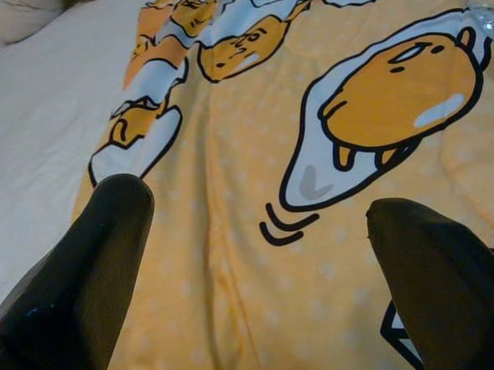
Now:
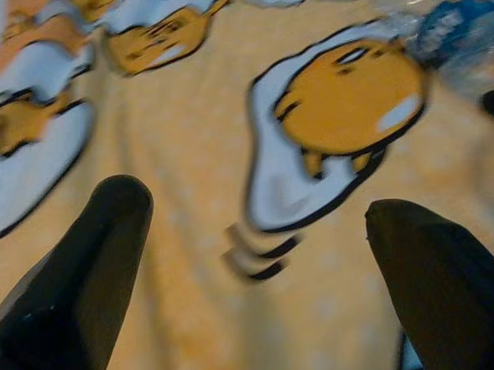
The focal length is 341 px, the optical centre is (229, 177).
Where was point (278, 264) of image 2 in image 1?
[298, 234]
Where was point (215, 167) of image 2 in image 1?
[265, 157]
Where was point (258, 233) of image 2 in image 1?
[287, 209]
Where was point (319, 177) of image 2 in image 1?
[347, 168]
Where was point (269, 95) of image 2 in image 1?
[323, 95]
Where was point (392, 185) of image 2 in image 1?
[413, 176]
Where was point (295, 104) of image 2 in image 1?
[342, 103]
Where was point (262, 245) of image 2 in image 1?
[289, 220]
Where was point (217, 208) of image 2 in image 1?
[261, 190]
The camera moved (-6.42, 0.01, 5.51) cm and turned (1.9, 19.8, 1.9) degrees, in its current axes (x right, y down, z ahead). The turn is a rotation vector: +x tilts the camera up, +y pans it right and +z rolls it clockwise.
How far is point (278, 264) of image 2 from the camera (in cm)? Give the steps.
In image 1: (298, 234)
Lens distortion: small
Without the rotation = (298, 234) rotated by (-1.9, -19.8, -1.9) degrees = (181, 245)
Disparity in x = 181 − 278 = -97 px
Pixels from centre = 181 − 229 = -48 px
Depth = (focal length × move right − pixels from centre × move ahead) ÷ disparity = (341 × (-6.42) − (-48) × 5.51) ÷ (-97) = (-2189.22 − (-264.48)) ÷ (-97) = -1924.74 ÷ (-97) = 19.8 cm
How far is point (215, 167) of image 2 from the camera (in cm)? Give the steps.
In image 1: (265, 157)
Lens distortion: small
Without the rotation = (265, 157) rotated by (-1.9, -19.8, -1.9) degrees = (145, 169)
Disparity in x = 145 − 215 = -70 px
Pixels from centre = 145 − 229 = -84 px
Depth = (focal length × move right − pixels from centre × move ahead) ÷ disparity = (341 × (-6.42) − (-84) × 5.51) ÷ (-70) = (-2189.22 − (-462.84)) ÷ (-70) = -1726.38 ÷ (-70) = 24.7 cm
